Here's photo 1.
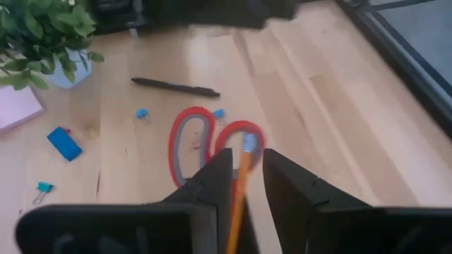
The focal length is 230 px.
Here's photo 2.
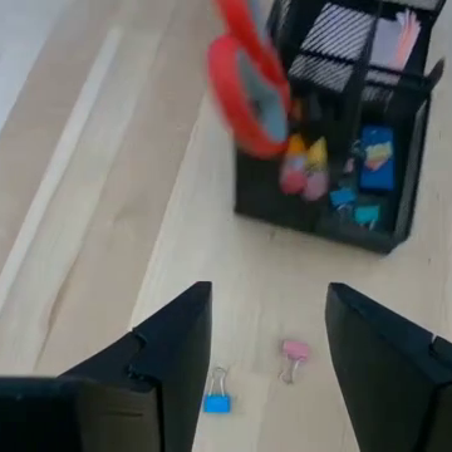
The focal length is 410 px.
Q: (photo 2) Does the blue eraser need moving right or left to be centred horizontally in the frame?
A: left
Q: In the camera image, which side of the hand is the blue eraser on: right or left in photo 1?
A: left
